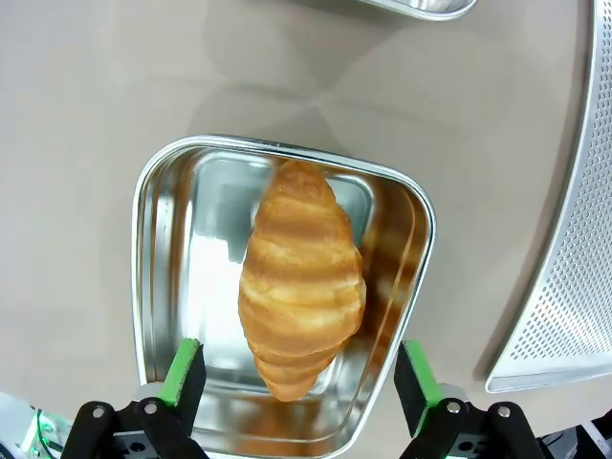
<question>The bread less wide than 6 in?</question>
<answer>Yep</answer>
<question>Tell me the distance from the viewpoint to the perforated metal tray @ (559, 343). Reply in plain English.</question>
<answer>The distance from the camera to the perforated metal tray @ (559, 343) is 10.1 in.</answer>
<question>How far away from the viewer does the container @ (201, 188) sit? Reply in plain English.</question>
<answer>The camera depth at the container @ (201, 188) is 7.0 in.</answer>
